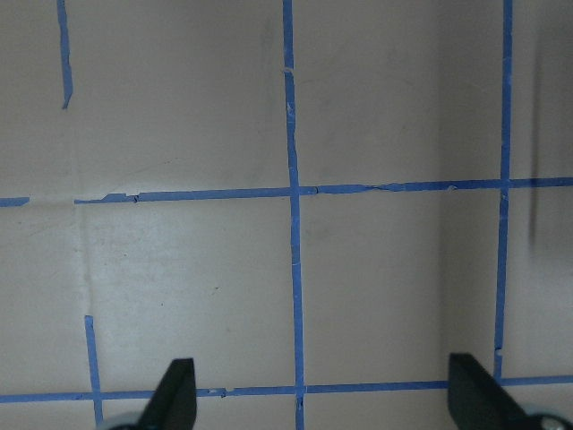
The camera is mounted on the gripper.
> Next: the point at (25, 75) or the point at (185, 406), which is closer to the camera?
It's the point at (185, 406).
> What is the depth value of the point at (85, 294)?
About 489 millimetres.
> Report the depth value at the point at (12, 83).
458 millimetres from the camera.
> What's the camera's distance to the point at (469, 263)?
484 millimetres or so.
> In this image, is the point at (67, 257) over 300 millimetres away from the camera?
yes
